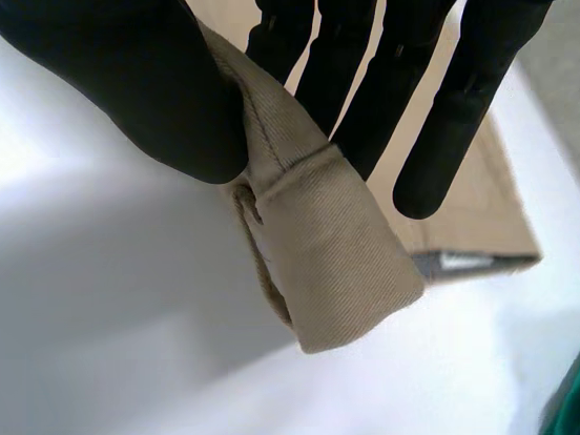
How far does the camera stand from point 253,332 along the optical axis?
0.205m

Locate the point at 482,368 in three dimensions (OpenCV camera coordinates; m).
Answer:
(0.138, 0.108, 0.297)

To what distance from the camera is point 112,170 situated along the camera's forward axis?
0.623ft

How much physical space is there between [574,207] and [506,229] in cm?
22.1

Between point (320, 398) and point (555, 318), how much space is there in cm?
28.8

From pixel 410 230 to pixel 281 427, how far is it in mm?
165

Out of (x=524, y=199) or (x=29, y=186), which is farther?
(x=524, y=199)

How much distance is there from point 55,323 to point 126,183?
0.067m

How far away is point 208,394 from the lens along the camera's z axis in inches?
7.18

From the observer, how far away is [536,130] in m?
0.550

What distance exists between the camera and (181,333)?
0.605 feet

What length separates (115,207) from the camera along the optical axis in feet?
0.616

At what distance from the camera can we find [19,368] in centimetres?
15.0

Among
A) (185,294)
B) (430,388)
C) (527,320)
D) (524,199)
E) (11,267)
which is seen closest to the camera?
(11,267)

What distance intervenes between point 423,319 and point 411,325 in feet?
0.047

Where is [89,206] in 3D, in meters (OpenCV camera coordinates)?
(-0.088, -0.005, 0.182)

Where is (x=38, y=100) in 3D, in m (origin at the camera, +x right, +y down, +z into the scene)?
(-0.113, -0.053, 0.184)

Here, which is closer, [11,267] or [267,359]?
[11,267]

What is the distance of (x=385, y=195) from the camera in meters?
0.297

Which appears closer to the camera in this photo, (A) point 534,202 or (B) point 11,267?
(B) point 11,267

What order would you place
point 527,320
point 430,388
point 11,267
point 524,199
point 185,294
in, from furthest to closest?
point 524,199, point 527,320, point 430,388, point 185,294, point 11,267

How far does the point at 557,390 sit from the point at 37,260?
38.9 cm

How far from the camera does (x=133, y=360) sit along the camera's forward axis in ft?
0.555
